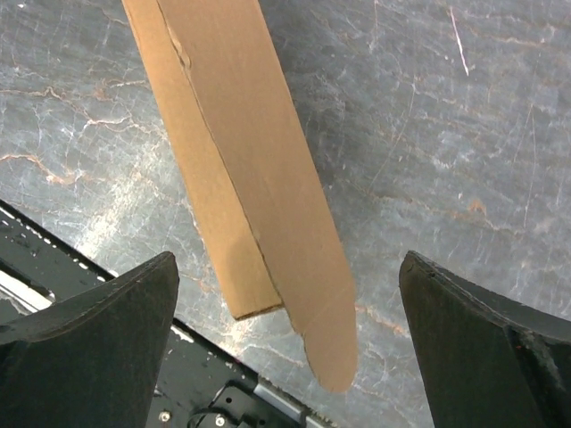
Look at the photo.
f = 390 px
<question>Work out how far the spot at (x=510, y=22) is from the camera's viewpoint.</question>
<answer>38.4 centimetres</answer>
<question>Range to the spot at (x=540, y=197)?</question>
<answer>39.2 centimetres</answer>
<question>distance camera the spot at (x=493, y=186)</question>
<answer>38.9 centimetres</answer>
